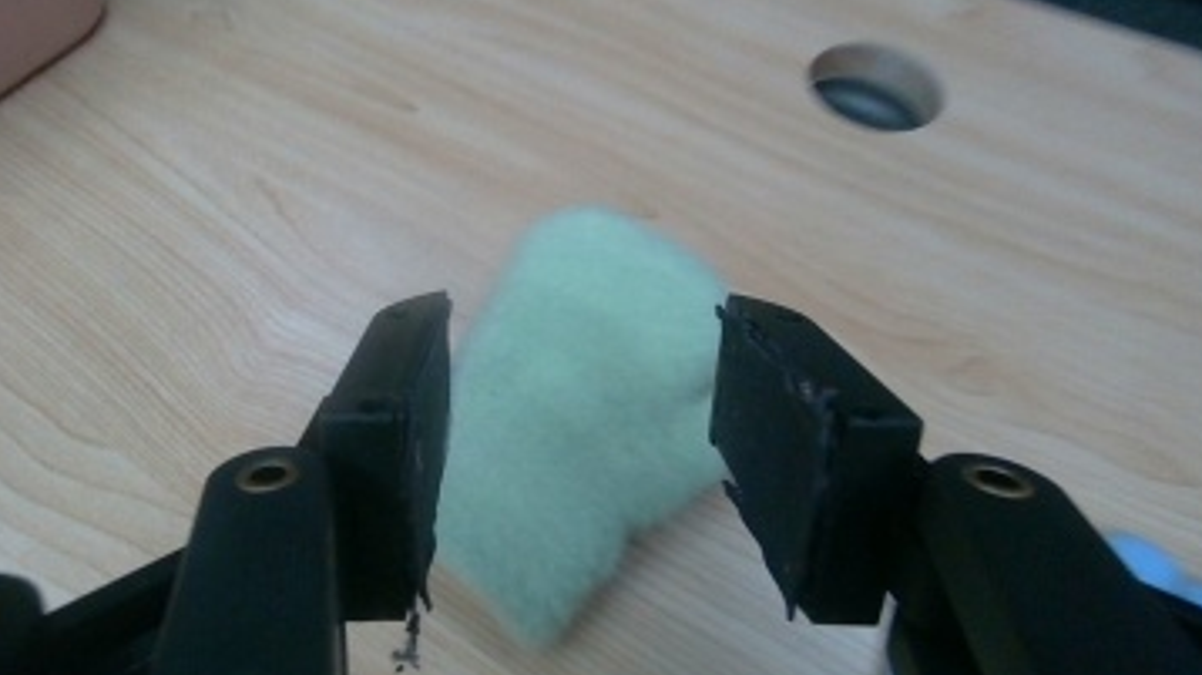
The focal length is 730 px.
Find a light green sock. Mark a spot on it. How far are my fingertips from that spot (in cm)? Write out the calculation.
Where the fingertips would meet: pixel (570, 364), depth ≈ 11.2 cm
Light green sock: pixel (585, 458), depth ≈ 17.7 cm
Ahead = object depth − fingertip depth = 17.7 − 11.2 = 6.5 cm
Right of the fingertips ≈ 0.9 cm
Down from the fingertips ≈ 2.7 cm
Distance = √(ahead² + right² + down²) = √(6.5² + 0.9² + 2.7²) = 7.1 cm
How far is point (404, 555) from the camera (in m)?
0.078
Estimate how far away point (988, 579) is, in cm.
5.7
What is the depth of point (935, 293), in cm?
22.6
